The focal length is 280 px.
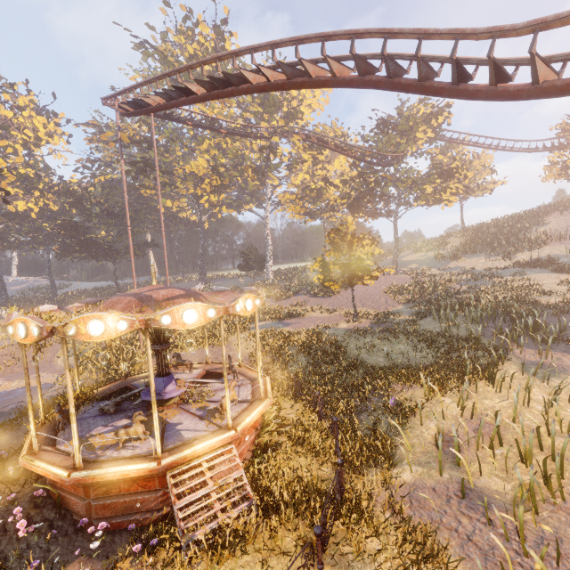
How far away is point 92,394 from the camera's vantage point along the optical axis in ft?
36.6

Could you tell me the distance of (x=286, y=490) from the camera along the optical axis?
755cm

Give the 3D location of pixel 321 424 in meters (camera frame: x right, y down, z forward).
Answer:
(1.39, 5.37, 10.98)

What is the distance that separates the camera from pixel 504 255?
31531mm

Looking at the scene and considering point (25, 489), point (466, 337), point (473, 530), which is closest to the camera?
point (473, 530)

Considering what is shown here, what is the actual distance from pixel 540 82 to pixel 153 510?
45.0 feet

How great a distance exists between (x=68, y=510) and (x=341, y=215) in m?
51.3

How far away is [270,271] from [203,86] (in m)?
35.0

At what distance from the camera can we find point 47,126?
150 ft

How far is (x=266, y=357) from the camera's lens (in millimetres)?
16812

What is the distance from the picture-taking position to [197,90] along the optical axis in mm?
12984

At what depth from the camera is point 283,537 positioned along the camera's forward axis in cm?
638

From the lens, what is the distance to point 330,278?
74.3 ft

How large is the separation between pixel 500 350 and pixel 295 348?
10.2 meters

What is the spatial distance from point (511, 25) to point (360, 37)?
347 cm

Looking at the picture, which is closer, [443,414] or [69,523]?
[69,523]

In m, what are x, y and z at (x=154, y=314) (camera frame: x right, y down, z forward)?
(-3.13, 0.71, 6.83)

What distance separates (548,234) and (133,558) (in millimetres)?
43311

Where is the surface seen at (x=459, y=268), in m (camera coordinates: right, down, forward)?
(19.52, -1.85, 31.95)

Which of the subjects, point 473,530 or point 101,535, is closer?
point 473,530

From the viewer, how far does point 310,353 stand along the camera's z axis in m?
16.4

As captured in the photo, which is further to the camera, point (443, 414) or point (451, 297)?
point (451, 297)

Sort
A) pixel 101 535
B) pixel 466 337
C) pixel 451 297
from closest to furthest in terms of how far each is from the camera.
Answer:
pixel 101 535 → pixel 466 337 → pixel 451 297
